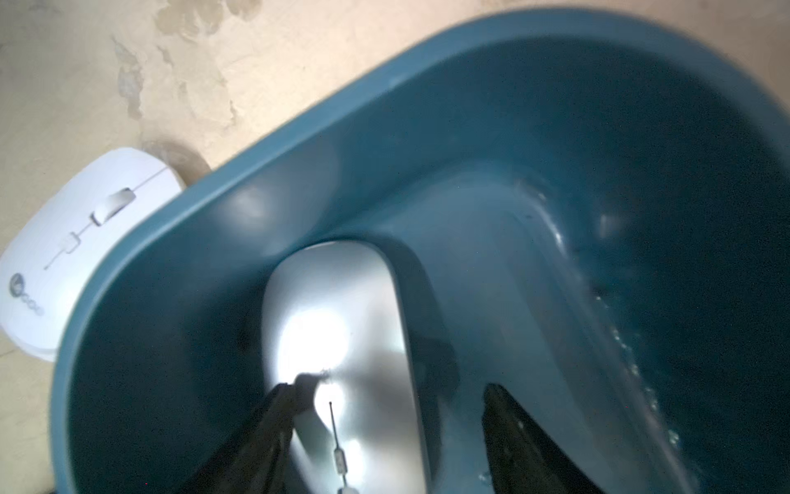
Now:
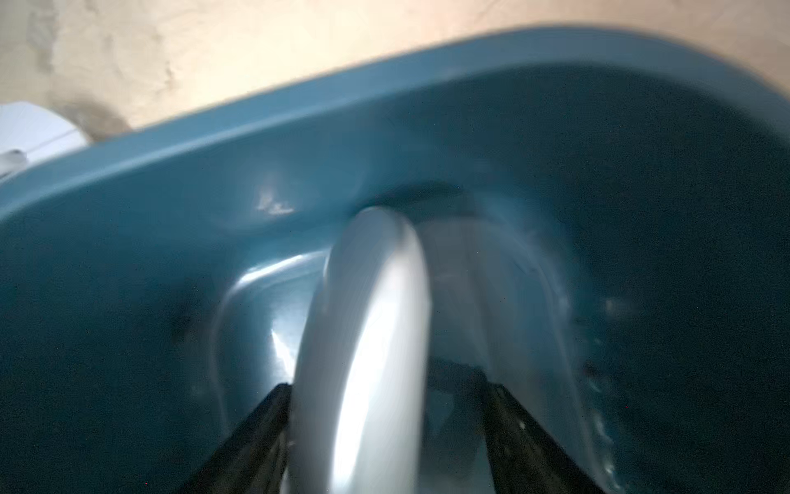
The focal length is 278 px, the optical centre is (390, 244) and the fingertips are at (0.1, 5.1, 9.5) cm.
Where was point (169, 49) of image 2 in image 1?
[232, 90]
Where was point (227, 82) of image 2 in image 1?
[281, 115]
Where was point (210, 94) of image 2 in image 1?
[266, 126]
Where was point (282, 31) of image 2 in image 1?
[325, 67]
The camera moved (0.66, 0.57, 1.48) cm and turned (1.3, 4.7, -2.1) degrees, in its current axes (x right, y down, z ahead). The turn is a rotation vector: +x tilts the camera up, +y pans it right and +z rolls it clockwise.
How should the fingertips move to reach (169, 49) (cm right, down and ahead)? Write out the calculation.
Match in image 1: (232, 90)
Lens distortion: small
Without the rotation = (232, 90) rotated by (-1.3, -4.7, 2.1) degrees = (209, 84)
Disparity in x = 209 - 169 = 40 px
Pixels from centre = 209 - 390 = -181 px
Depth = (focal length * move right - pixels from centre * move ahead) / disparity = (278 * 0.66 - (-181) * 1.48) / 40 = (183.48 - (-267.88)) / 40 = 451.36 / 40 = 11.3 cm
Right of the camera ~ -9.0 cm
Down from the camera ~ -7.4 cm
From the fingertips = (right, down, depth) - fingertips = (-9.0, -7.4, 11.3) - (0.1, 5.1, 9.5) = (-9.1, -12.5, 1.8) cm
Would the fingertips close on that exact spot? no
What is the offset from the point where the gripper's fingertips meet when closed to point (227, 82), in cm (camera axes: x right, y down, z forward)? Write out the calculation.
Match in image 1: (281, 115)
Lens distortion: small
Without the rotation = (281, 115) rotated by (-1.3, -4.7, 2.1) degrees = (260, 114)
Disparity in x = 260 - 227 = 33 px
Pixels from centre = 260 - 390 = -130 px
Depth = (focal length * move right - pixels from centre * move ahead) / disparity = (278 * 0.66 - (-130) * 1.48) / 33 = (183.48 - (-192.4)) / 33 = 375.88 / 33 = 11.4 cm
Right of the camera ~ -6.7 cm
Down from the camera ~ -6.2 cm
From the fingertips = (right, down, depth) - fingertips = (-6.7, -6.2, 11.4) - (0.1, 5.1, 9.5) = (-6.8, -11.3, 1.9) cm
Would the fingertips close on that exact spot? no
